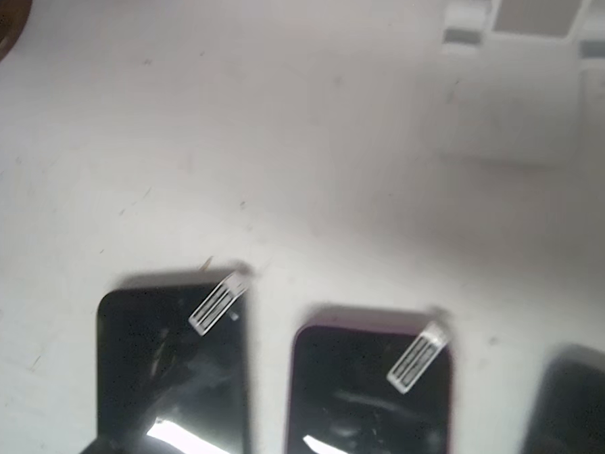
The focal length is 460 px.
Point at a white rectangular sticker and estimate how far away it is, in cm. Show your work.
Pixel: (430, 340)
Edge pixels: (394, 386), (441, 327)
Span in the image = sqrt((441 - 394)**2 + (386 - 327)**2) = 75 px
Actual span ~ 3.1 cm
Depth = focal length * actual span / span in the image = 460 * 3.1 / 75 = 19.0 cm
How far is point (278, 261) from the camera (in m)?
0.221
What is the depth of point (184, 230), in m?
0.228
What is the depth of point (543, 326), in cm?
20.2
